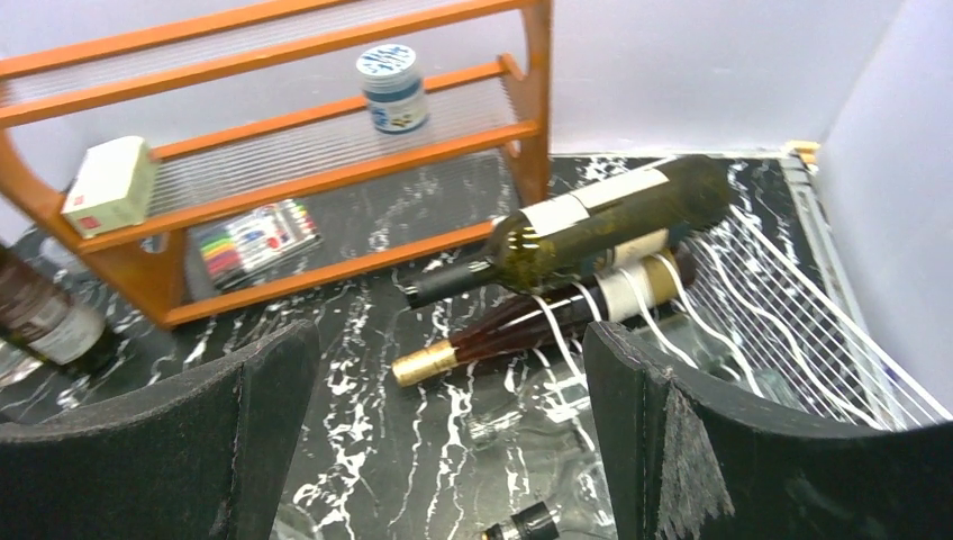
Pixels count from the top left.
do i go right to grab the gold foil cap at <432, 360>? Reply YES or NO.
NO

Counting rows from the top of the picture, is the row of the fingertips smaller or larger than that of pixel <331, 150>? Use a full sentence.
The row number is larger for the fingertips.

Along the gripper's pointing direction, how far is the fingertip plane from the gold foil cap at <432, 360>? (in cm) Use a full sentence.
In the pointing direction, the distance still to close between the jaws and the gold foil cap at <432, 360> is 16.3 centimetres.

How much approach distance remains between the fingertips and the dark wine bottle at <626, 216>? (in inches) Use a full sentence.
Counting only the direction the gripper points, the dark wine bottle at <626, 216> is ahead of the jaw tips by 8.2 inches.

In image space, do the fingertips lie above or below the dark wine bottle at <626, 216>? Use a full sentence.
In the image, the fingertips are below the dark wine bottle at <626, 216>.

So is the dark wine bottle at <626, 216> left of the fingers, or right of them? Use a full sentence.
To bring the tool in line with the dark wine bottle at <626, 216>, nudge it right.

